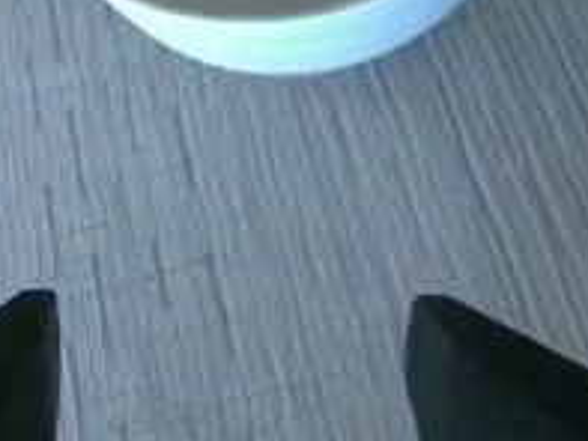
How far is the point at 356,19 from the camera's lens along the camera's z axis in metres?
0.25

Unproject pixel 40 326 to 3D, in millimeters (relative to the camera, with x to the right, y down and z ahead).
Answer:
(-25, 10, 93)

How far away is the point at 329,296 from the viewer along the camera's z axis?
0.953ft

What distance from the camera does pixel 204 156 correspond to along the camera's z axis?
314 millimetres

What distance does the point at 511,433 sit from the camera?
8.6 cm

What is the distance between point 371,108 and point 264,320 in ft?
0.25

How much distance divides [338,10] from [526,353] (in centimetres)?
16.5

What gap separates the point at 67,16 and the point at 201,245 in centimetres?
10.7

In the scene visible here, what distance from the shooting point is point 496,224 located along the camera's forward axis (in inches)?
11.52

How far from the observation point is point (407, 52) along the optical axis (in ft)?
1.05

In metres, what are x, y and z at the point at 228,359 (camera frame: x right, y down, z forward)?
(-0.020, 0.041, 0.287)

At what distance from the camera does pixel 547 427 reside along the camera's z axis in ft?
0.26

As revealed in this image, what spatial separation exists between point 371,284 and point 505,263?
3.8 centimetres

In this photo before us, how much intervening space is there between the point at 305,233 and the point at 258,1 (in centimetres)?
8.8

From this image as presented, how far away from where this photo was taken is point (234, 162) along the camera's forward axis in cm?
31.1

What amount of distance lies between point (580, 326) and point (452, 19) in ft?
0.35

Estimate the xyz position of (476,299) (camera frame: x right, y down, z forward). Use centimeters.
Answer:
(5.0, 2.2, 28.5)

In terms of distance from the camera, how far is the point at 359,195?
302mm
